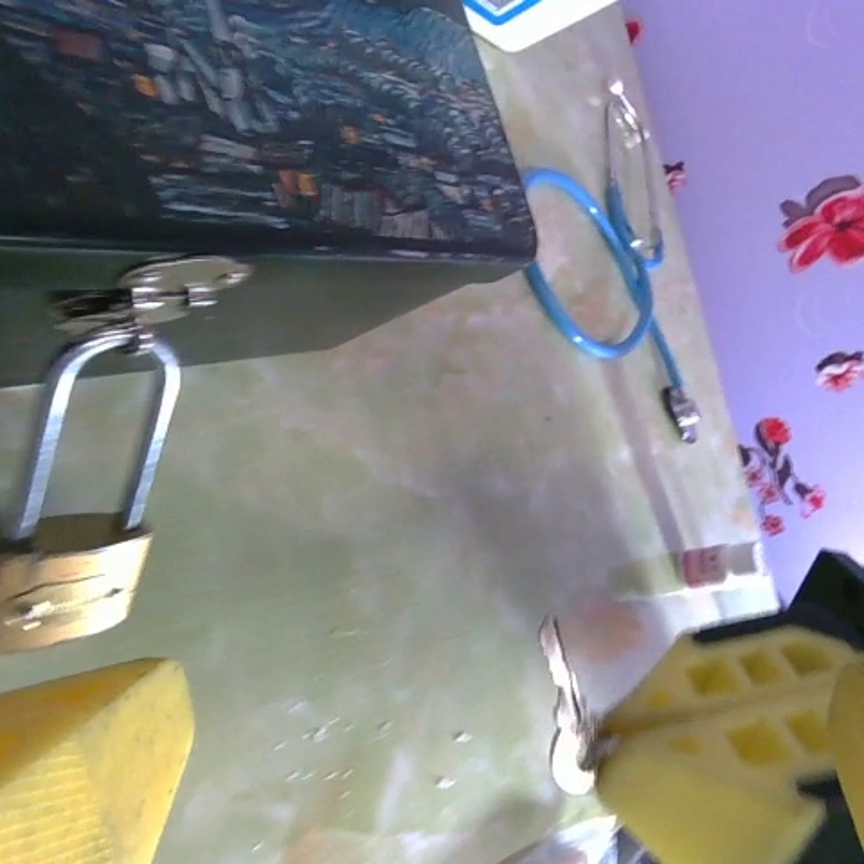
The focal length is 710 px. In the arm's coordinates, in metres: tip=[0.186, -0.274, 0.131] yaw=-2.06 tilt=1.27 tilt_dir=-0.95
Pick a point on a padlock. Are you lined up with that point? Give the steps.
Padlock: at (65, 571)
Where the gripper would land if lowered straight down: (70, 713)
Gap right in the image ~ -0.020 m
Gap up in the image ~ 0.022 m
Image right, in the arm's axes = (cos(yaw), sin(yaw)) = (cos(-2.06), sin(-2.06)) = (-0.470, -0.883)
Image up, in the arm's axes = (-sin(yaw), cos(yaw)) = (0.883, -0.470)
Move = gap right * image right + gap up * image up = -0.020 * (-0.470, -0.883) + 0.022 * (0.883, -0.470) = (0.029, 0.007) m
Goal = tip + move = (0.186, -0.274) + (0.029, 0.007) = (0.215, -0.267) m
Length of the move = sqrt(0.029**2 + 0.007**2) = 0.030 m
Lined up (within 0.02 m)? 0.030 >= 0.02, so no
